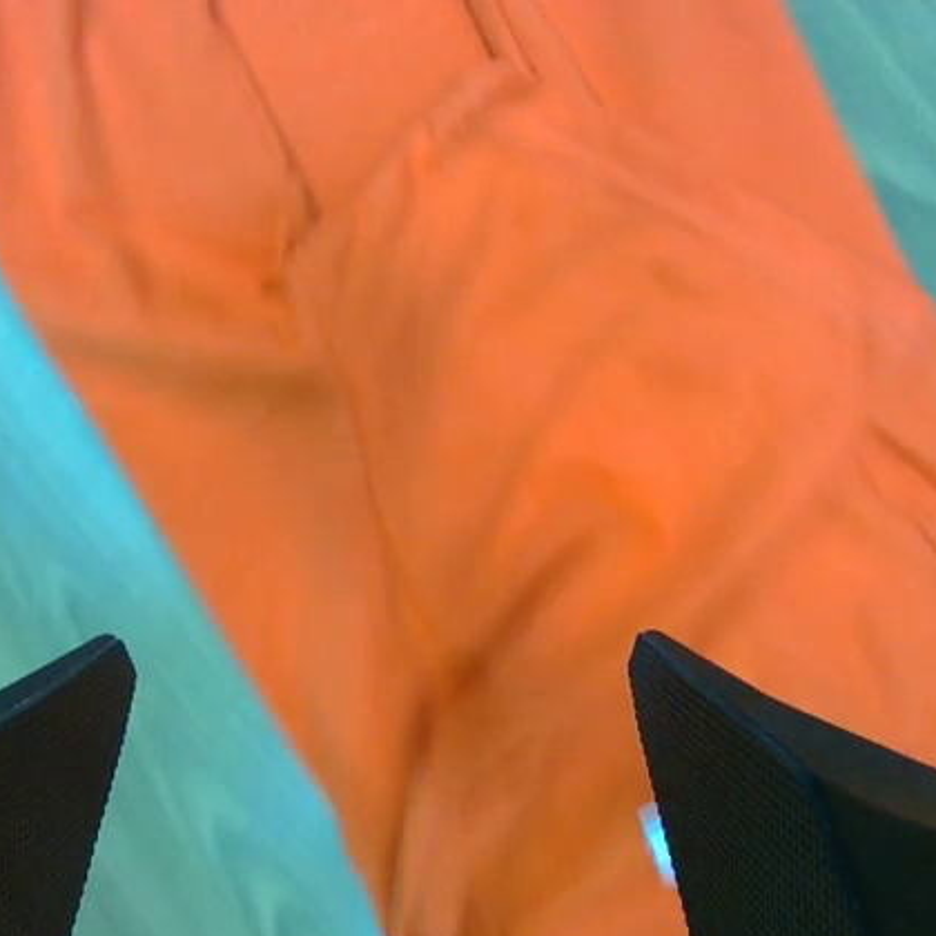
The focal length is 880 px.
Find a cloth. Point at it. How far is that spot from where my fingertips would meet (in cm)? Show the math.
Where the fingertips would meet: pixel (377, 655), depth: about 14.9 cm
Cloth: pixel (500, 335), depth: about 25.8 cm
Ahead = object depth - fingertip depth = 25.8 - 14.9 = 10.9 cm
Right of the fingertips: about 3.2 cm
Down from the fingertips: about -7.9 cm
Distance = sqrt(ahead^2 + right^2 + down^2) = sqrt(10.9^2 + 3.2^2 + (-7.9)^2) = 13.8 cm
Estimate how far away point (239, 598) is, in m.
0.273
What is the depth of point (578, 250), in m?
0.255
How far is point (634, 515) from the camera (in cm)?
26.2
